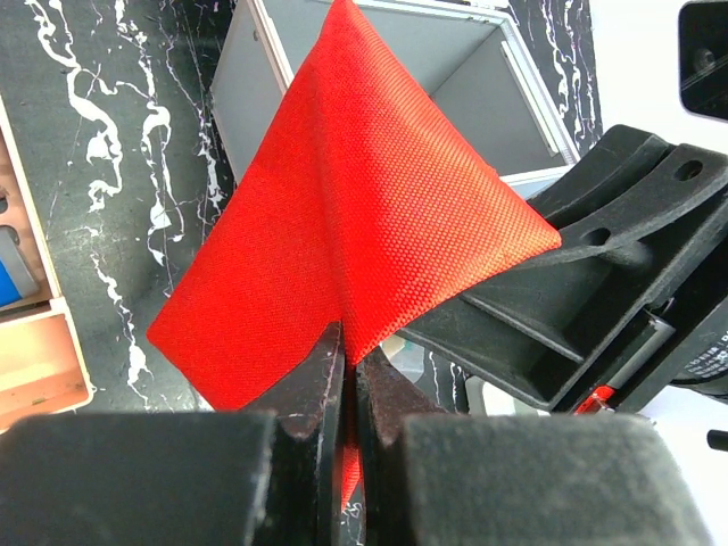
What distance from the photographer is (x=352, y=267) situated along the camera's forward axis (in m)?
0.13

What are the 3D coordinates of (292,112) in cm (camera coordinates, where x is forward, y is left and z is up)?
(17.0, 2.4, 6.3)

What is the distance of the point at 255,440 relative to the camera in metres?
0.03

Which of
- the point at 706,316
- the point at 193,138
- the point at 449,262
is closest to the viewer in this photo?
the point at 449,262

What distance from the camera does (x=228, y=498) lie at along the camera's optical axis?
3.0 cm

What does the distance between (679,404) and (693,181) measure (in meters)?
0.80

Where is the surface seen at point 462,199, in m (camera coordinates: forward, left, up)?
(0.126, -0.030, 0.022)

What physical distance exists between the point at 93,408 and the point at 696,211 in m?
0.36

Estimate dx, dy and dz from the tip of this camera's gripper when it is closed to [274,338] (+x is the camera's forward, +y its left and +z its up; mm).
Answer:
(12, 27, -4)

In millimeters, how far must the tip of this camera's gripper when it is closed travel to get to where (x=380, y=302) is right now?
31

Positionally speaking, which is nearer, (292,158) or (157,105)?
(292,158)

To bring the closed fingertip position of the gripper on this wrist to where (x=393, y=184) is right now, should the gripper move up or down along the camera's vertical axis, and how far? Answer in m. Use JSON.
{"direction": "up", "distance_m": 0.045}

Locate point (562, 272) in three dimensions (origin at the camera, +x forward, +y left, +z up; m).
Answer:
(0.153, -0.071, 0.001)

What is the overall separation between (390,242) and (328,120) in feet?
0.17

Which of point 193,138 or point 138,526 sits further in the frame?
point 193,138

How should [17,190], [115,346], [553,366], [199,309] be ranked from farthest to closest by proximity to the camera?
[115,346] → [17,190] → [199,309] → [553,366]

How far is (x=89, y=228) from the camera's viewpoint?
1.020 ft

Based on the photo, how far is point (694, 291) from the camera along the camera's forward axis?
0.481ft

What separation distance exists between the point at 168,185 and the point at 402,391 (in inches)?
12.16

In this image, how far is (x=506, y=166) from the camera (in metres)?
0.42

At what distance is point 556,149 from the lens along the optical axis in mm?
378

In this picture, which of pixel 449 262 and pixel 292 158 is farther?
pixel 292 158

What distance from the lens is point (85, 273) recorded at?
309 mm

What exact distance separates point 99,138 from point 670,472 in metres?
0.37

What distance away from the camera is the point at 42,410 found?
0.28m

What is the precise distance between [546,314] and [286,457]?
0.14 m

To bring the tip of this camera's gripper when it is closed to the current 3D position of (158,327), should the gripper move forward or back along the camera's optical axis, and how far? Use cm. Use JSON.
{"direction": "forward", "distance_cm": 5.2}
